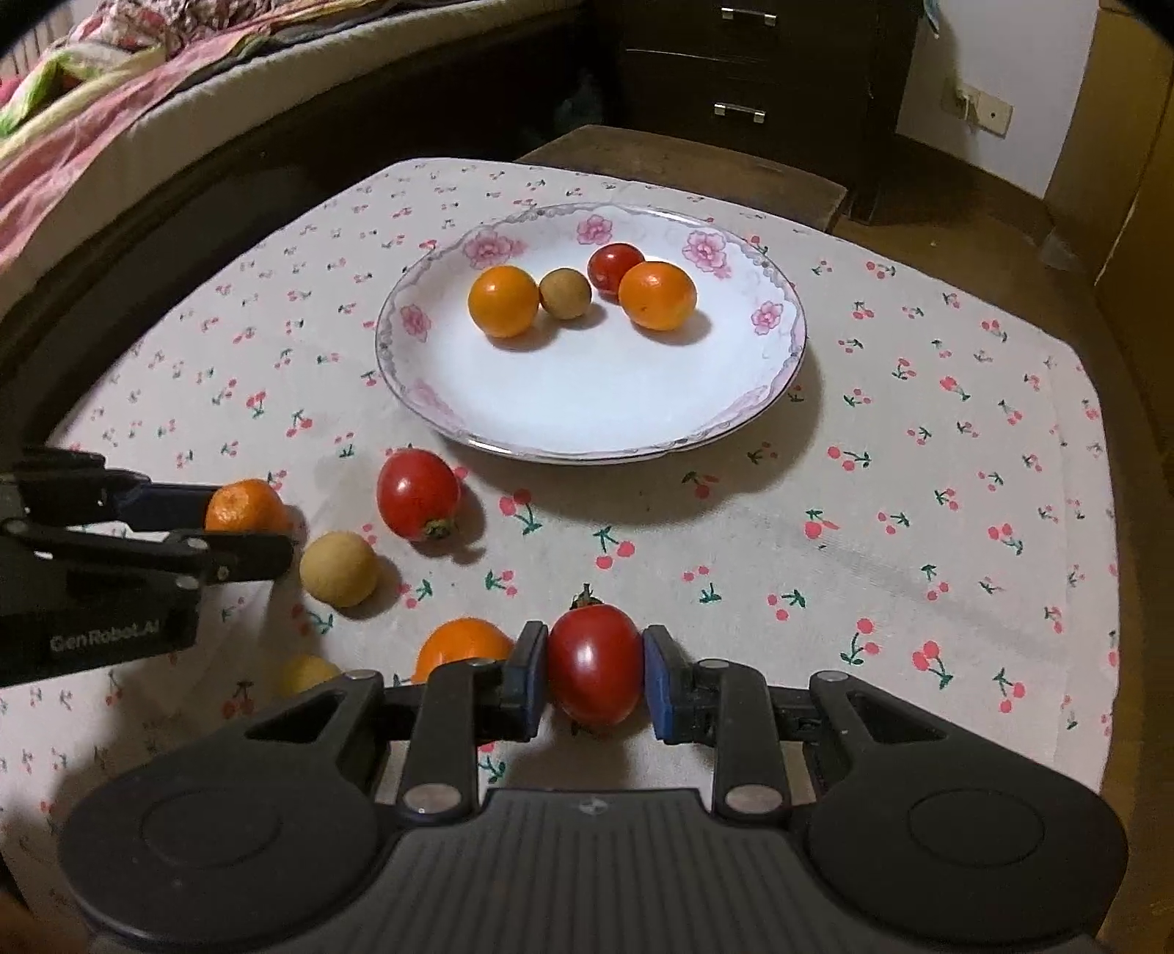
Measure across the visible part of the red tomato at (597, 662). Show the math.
Physical size: about 2.9 cm
Edge pixels: (561, 707), (631, 621)
Apparent size = sqrt((631 - 561)^2 + (707 - 621)^2) = 111 px
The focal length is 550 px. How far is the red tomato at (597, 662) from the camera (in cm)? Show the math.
Depth = focal length * physical size / apparent size = 550 * 2.9 / 111 = 14.4 cm
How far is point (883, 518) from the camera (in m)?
0.197
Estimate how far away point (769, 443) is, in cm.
21.9
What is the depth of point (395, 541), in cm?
20.0
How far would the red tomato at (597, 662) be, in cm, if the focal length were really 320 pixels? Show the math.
Depth = focal length * physical size / apparent size = 320 * 2.9 / 111 = 8.4 cm
